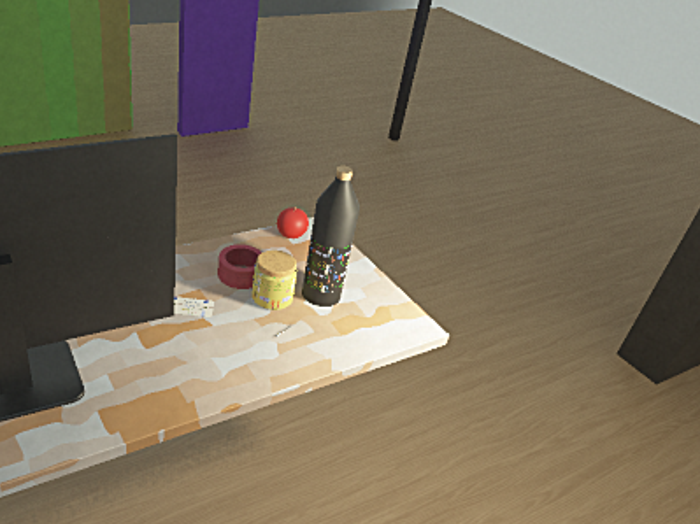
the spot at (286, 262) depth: 139 cm.
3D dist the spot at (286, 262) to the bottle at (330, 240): 11 cm.
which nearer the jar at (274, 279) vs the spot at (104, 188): The spot at (104, 188).
